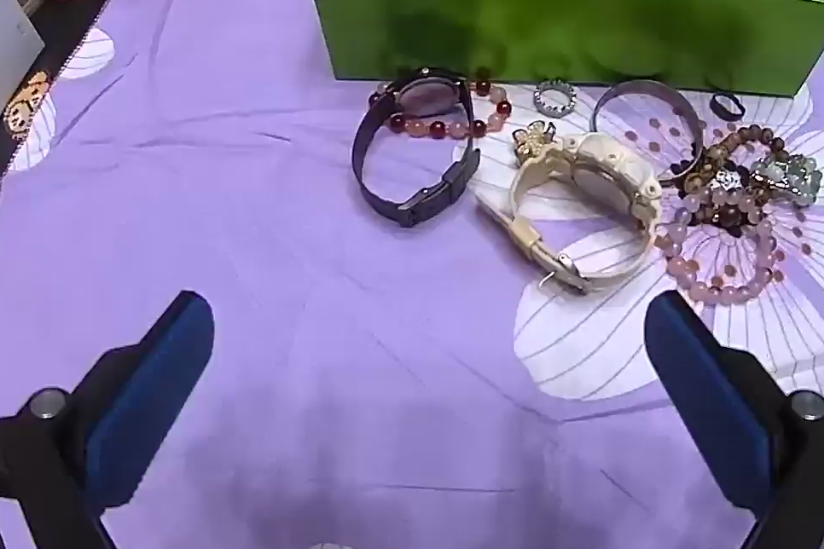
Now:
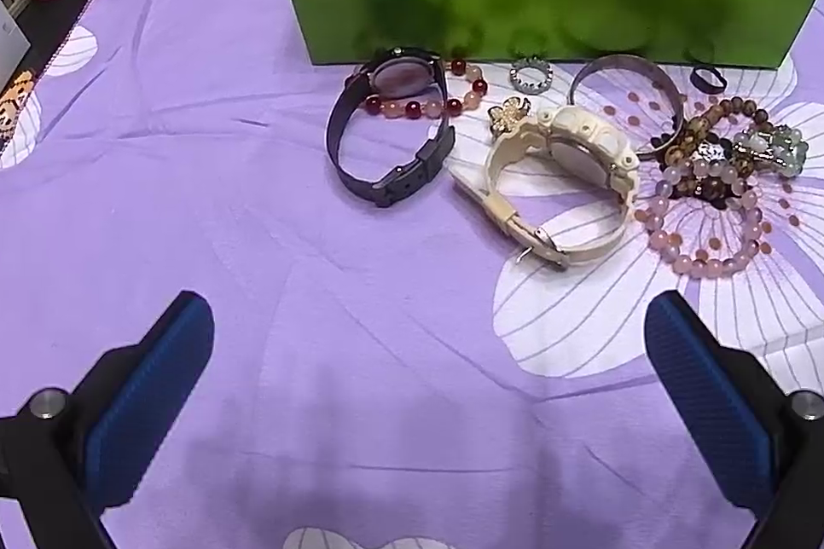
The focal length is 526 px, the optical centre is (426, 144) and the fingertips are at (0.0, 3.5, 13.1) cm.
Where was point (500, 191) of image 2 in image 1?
[524, 215]
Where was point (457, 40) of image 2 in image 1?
[481, 61]
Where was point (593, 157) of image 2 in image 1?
[617, 185]
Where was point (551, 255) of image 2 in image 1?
[573, 280]
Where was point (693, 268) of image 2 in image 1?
[709, 295]
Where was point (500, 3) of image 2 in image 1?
[523, 25]
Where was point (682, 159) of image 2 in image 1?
[701, 187]
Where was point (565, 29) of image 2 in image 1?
[587, 53]
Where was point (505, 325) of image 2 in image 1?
[525, 348]
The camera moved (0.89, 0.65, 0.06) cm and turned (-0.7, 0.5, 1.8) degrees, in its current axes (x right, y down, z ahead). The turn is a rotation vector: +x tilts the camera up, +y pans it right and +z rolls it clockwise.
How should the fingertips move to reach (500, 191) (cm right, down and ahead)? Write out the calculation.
Same point in image 1: (524, 215)
Lens distortion: small
Corrected for the turn = (524, 215) rotated by (0.7, -0.5, -1.8) degrees = (521, 205)
Shift in x = 521 - 500 = 21 px
Pixels from centre = 521 - 426 = 95 px
Depth = (focal length * move right - pixels from centre * move ahead) / shift = (526 * 0.89 - 95 * 0.06) / 21 = (468.14 - 5.7) / 21 = 462.44 / 21 = 22.0 cm
Right of the camera = (x - centre x) * depth / focal length = (500 - 426) * 22.0 / 526 = 3.1 cm
Down from the camera = (y - centre y) * depth / focal length = (191 - 144) * 22.0 / 526 = 2.0 cm
Offset = (right, down, depth) - fingertips = (3.1, 2.0, 22.0) - (0.0, 3.5, 13.1) = (3.1, -1.5, 8.9) cm
If I closed now, would that point be between the fingertips? no
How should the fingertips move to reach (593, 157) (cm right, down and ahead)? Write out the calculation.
Same point in image 1: (617, 185)
Lens distortion: too large to triangulate
Depth by eye ≈ 19.9 cm
Right of the camera ≈ 6.6 cm
Down from the camera ≈ 0.5 cm
Offset = (right, down, depth) - fingertips = (6.6, 0.5, 19.9) - (0.0, 3.5, 13.1) = (6.6, -3.0, 6.8) cm
If I closed now, would that point be between the fingertips? no
